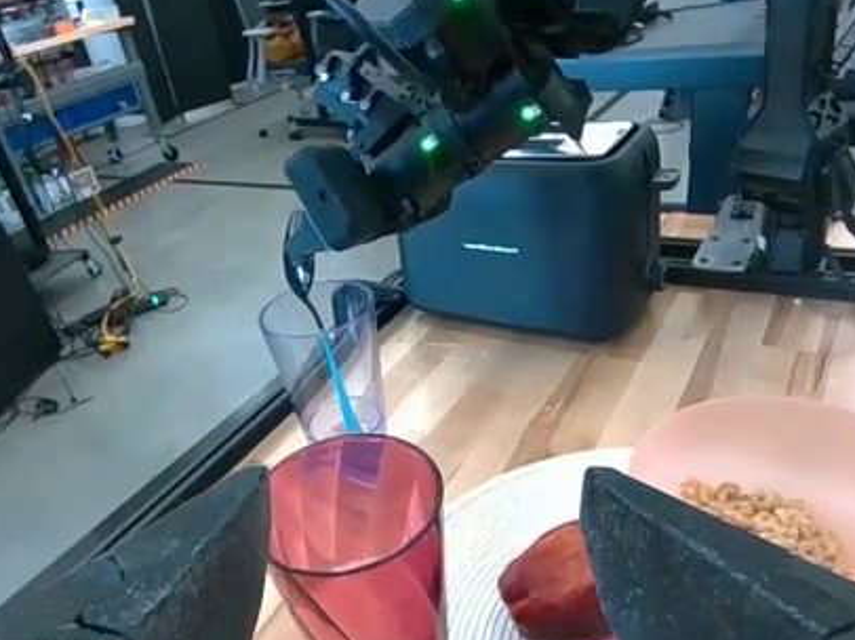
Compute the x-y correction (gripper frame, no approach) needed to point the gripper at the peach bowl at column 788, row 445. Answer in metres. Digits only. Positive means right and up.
(0.266, -0.138)
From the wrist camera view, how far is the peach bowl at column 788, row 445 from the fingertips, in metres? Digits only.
0.430
